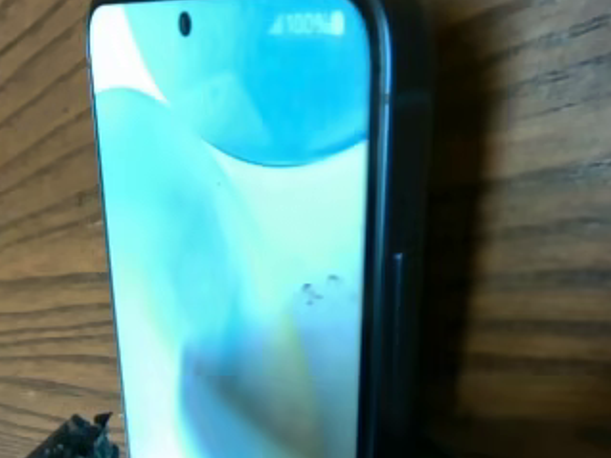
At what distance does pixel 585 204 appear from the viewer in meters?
0.081

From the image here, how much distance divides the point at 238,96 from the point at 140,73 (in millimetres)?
22

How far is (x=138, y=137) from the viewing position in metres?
0.102

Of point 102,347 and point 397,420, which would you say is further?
point 102,347

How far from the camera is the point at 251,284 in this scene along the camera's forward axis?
0.093 metres

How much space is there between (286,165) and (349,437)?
1.54 inches

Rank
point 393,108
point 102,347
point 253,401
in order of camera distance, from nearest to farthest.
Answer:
point 393,108
point 253,401
point 102,347

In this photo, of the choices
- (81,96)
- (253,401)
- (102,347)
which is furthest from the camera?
(102,347)

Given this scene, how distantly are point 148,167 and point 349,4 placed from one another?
0.046 meters

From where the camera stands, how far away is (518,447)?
9.6 cm

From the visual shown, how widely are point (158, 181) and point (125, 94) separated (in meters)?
0.015

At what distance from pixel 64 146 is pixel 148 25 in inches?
2.19

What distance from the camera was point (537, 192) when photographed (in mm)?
84

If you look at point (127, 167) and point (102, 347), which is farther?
point (102, 347)

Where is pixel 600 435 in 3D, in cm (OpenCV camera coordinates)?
(4.0, 2.8, 8.8)

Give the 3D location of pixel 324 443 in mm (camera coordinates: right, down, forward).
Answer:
(3, 31, 92)

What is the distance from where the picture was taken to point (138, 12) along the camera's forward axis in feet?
0.308

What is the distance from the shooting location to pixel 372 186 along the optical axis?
7.7 cm

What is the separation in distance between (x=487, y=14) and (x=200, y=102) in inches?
1.60

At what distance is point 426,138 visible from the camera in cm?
8.2

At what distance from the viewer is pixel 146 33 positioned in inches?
3.69

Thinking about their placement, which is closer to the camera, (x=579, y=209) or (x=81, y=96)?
(x=579, y=209)

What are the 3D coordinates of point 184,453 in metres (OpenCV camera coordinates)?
(-0.023, 0.043, 0.116)
